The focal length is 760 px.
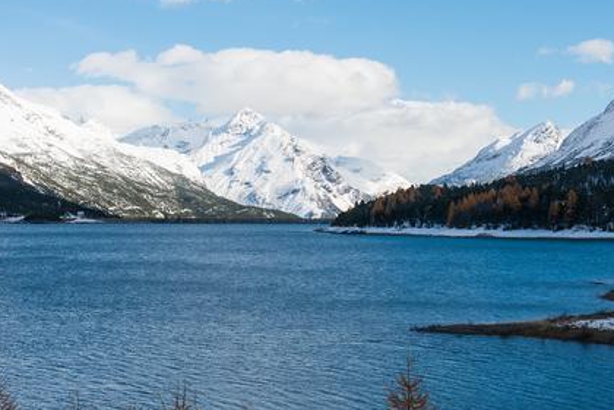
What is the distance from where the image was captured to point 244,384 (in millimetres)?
43639

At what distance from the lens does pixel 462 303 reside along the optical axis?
77336 millimetres

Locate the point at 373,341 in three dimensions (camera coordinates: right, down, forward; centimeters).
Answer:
(503, 1029, 5644)

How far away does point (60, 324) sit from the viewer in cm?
6512

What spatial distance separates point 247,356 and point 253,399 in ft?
36.7

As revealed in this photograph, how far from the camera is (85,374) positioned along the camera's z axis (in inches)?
1830

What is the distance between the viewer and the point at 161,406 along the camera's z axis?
128 ft

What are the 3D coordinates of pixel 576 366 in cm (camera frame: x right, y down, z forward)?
(1689, 1012, 4649)

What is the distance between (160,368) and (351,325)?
20.3m

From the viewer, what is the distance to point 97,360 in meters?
50.3

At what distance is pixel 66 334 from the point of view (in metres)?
60.1

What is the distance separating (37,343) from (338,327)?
2339 centimetres

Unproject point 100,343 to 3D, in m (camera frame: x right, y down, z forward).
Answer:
(-15.22, 10.28, 56.46)

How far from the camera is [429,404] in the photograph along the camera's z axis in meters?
37.8

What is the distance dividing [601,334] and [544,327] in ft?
16.2

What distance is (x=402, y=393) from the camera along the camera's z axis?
129 ft
